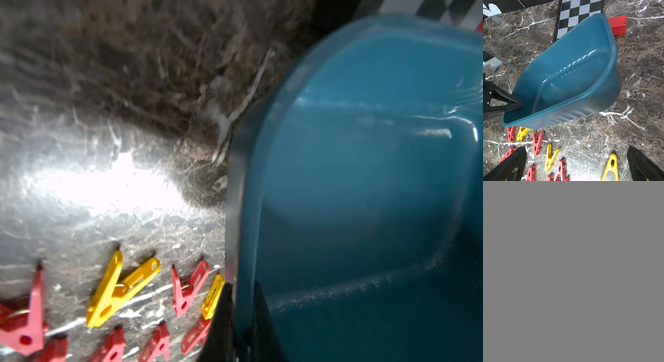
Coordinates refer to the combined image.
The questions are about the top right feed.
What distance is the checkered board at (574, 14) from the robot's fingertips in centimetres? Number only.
34.7
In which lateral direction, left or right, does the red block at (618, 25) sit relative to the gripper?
right
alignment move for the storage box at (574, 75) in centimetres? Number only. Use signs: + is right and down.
[-0.6, -1.4]
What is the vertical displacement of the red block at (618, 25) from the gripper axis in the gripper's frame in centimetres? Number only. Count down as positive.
-11.6
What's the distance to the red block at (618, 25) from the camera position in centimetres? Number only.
25.5
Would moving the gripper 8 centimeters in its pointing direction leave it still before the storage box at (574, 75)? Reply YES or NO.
YES
